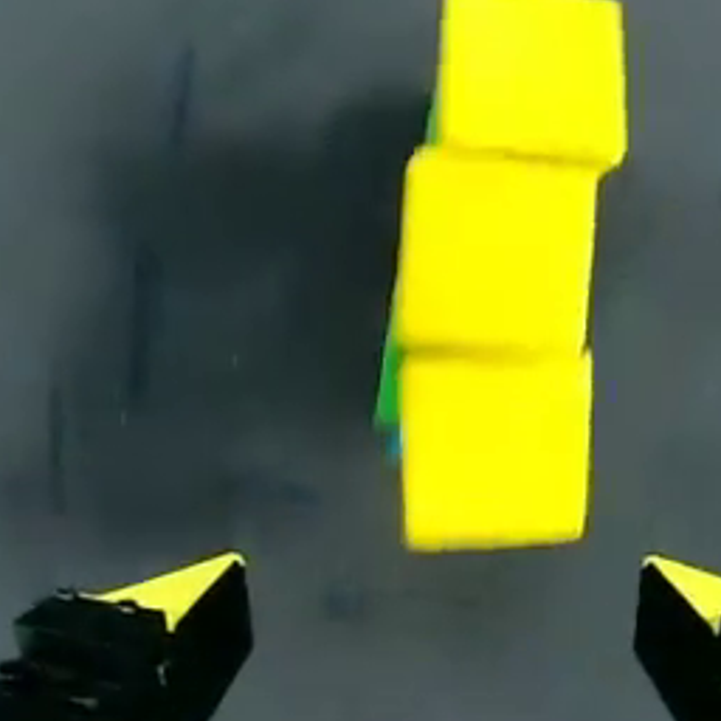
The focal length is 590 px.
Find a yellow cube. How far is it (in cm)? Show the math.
Position in the image: (491, 432)
Edge pixels: (404, 453), (590, 450)
Apparent size = √((590 − 404)² + (453 − 450)²) = 186 px
Physical size ≈ 3.0 cm
Depth = focal length × physical size / apparent size = 590 × 3.0 / 186 = 9.5 cm
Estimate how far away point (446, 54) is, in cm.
8.9
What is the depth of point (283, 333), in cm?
17.8
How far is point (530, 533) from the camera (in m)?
0.094
